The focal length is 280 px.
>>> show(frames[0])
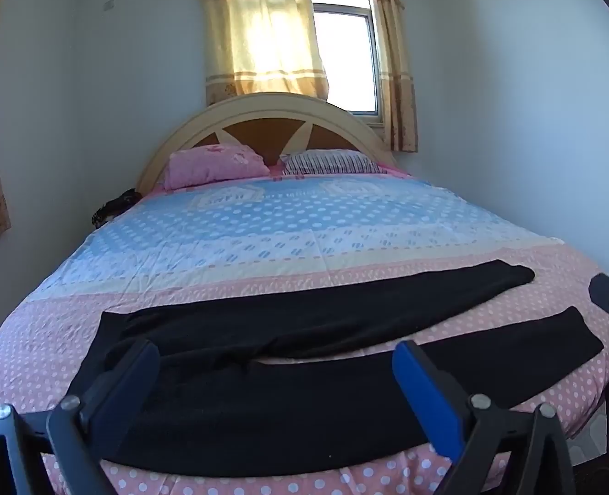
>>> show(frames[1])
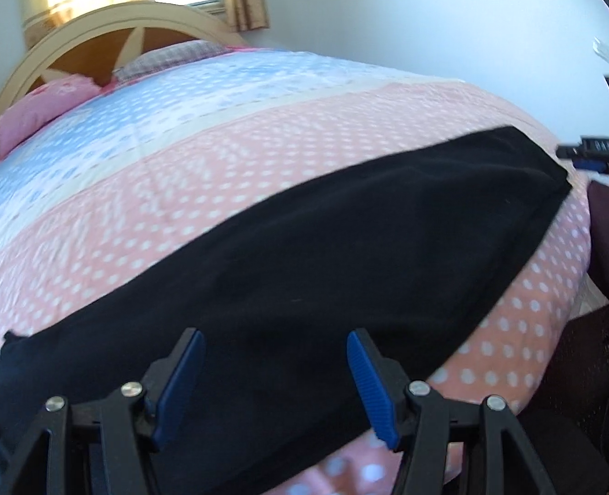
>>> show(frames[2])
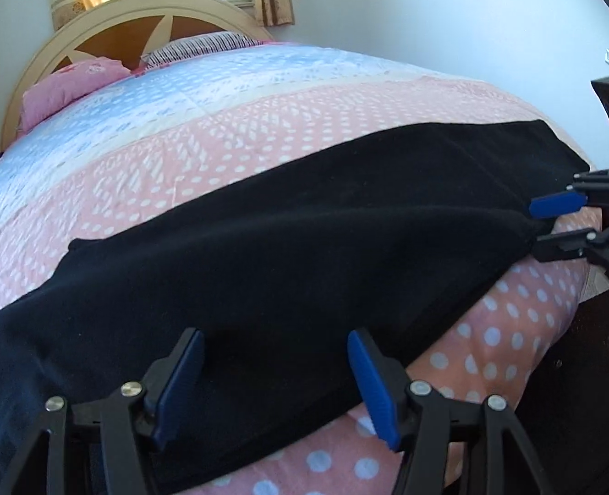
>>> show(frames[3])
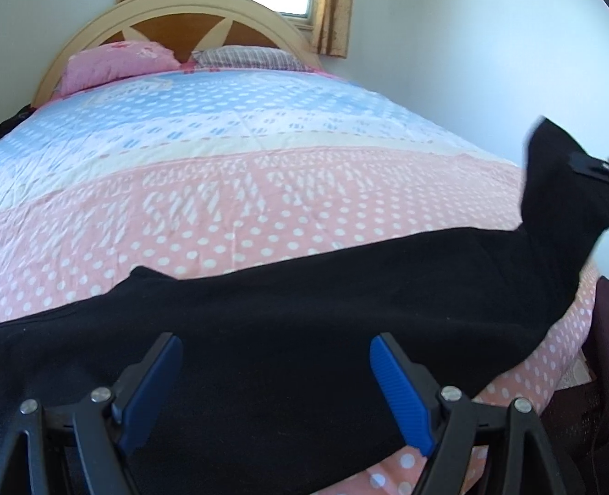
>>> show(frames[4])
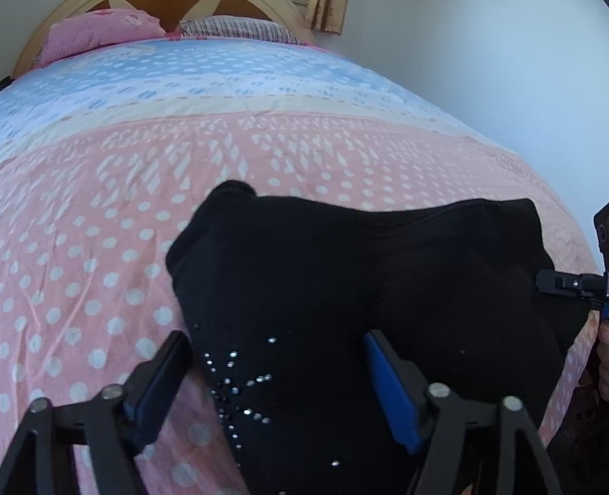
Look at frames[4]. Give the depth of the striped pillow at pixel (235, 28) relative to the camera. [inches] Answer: 42.0 inches
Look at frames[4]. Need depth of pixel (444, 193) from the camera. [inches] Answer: 10.2 inches
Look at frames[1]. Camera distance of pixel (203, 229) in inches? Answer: 8.3 inches
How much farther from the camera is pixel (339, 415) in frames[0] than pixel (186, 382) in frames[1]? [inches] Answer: 6.9 inches
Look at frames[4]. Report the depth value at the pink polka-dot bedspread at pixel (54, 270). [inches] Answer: 4.6 inches
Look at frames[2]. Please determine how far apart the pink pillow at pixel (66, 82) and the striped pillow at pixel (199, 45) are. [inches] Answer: 28.0 inches
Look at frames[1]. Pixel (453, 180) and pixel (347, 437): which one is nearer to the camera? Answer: Pixel (347, 437)
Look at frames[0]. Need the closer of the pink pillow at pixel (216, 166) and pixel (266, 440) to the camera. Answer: Pixel (266, 440)
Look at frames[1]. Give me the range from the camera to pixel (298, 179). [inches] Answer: 9.3 inches
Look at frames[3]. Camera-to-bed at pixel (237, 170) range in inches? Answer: 13.4 inches
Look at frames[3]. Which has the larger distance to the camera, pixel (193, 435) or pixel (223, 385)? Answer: Pixel (223, 385)
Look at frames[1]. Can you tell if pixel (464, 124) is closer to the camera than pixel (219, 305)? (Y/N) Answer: N
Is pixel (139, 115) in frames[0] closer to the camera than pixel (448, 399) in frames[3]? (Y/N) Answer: N
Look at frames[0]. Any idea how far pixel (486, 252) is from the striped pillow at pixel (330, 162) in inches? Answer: 47.8 inches
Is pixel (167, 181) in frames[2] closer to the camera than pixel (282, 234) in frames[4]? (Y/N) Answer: N
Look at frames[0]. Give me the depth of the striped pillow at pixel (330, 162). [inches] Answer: 65.6 inches
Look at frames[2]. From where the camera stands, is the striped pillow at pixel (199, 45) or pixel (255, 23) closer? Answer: The striped pillow at pixel (199, 45)
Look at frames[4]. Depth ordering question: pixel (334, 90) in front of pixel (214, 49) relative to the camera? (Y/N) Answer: Y
